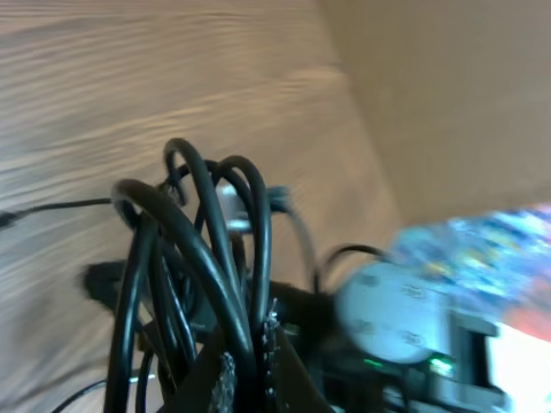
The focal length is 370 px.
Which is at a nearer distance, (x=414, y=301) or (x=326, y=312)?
(x=414, y=301)

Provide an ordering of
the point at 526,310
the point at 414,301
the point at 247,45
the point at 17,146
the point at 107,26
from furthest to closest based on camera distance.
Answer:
1. the point at 526,310
2. the point at 247,45
3. the point at 107,26
4. the point at 17,146
5. the point at 414,301

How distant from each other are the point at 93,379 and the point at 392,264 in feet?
0.92

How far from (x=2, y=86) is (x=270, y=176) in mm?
359

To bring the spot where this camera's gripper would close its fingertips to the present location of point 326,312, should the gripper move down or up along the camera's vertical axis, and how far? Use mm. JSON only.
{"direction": "down", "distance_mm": 34}

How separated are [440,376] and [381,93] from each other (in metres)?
0.72

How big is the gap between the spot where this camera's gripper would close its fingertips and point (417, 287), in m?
0.15

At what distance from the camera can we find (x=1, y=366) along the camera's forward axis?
10.83 inches

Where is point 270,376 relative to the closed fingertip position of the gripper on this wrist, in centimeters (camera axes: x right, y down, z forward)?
(0.5, -0.4, -3.1)

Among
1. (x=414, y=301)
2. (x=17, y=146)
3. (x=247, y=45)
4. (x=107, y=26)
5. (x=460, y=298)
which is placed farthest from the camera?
(x=460, y=298)

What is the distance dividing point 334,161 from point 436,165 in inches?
10.91

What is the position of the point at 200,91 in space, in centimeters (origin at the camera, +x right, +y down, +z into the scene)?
(-10.3, -15.8, 50.5)

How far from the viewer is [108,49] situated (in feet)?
1.34

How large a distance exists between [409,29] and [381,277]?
727 mm

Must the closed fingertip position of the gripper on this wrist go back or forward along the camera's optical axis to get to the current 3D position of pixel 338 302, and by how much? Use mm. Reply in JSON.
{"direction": "forward", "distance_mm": 123}

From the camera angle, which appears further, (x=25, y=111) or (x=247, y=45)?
(x=247, y=45)

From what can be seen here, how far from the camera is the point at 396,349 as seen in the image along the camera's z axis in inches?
8.00

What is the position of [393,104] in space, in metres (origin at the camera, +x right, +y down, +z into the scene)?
(0.265, -0.230, 0.859)

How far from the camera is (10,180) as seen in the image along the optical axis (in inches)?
12.09

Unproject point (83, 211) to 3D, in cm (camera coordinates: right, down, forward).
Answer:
(-18.6, 0.5, 34.9)

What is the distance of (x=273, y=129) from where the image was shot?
0.62 meters

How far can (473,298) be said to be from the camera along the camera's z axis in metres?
0.96

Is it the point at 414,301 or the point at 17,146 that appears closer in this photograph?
the point at 414,301

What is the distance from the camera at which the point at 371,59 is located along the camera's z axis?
33.19 inches

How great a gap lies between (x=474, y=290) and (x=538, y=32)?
0.58 metres

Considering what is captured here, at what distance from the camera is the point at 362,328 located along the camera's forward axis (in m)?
0.21

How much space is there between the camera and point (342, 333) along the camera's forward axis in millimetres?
215
